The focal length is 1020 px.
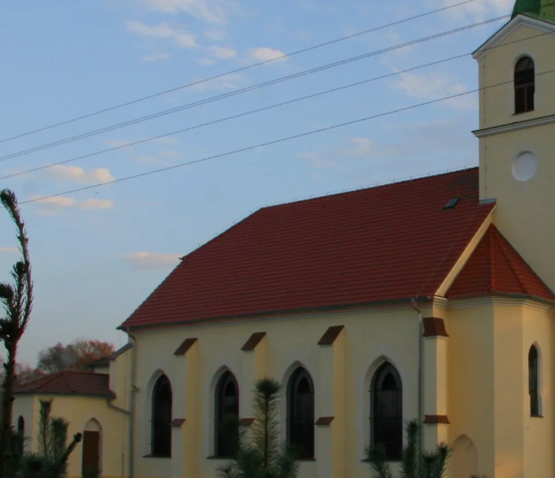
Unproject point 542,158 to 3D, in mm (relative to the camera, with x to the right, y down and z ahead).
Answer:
(7744, -2357, 29401)

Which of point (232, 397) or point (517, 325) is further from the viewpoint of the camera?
point (232, 397)

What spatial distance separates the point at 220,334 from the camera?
112 ft

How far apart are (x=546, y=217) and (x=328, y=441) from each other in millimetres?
9012

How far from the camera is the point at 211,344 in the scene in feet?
112

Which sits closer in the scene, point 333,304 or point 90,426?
point 333,304

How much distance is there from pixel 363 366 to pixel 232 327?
5789 millimetres

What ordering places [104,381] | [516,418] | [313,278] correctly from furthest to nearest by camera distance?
[104,381], [313,278], [516,418]

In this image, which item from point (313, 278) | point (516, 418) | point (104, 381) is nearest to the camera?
point (516, 418)

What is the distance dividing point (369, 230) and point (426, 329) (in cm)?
571

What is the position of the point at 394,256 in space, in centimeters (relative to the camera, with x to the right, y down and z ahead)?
(348, 54, 3027)

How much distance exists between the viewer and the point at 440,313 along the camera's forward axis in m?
28.2

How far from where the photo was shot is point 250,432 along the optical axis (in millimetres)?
7763

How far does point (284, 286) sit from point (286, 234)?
141 inches

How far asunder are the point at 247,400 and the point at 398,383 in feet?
18.0

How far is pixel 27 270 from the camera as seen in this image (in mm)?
4871

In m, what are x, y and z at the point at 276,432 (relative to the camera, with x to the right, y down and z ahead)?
(0.00, 1.44, 7.64)

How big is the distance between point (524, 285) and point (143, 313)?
15.0 m

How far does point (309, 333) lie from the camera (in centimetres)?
3109

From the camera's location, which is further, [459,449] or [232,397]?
[232,397]

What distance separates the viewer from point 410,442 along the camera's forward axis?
763cm

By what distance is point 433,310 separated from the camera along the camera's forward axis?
28.0 meters

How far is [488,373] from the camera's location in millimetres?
27363
